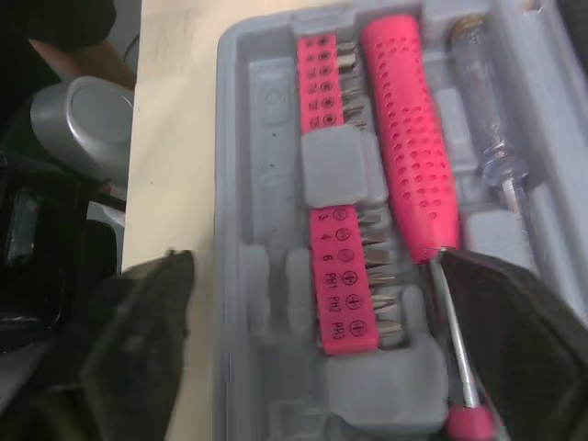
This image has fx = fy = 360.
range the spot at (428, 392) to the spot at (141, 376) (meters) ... 0.077
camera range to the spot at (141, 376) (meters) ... 0.062
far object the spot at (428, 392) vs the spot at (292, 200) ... spot at (292, 200)
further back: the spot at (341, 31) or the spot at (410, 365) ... spot at (341, 31)
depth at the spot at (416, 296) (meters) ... 0.117
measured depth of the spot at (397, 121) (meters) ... 0.132
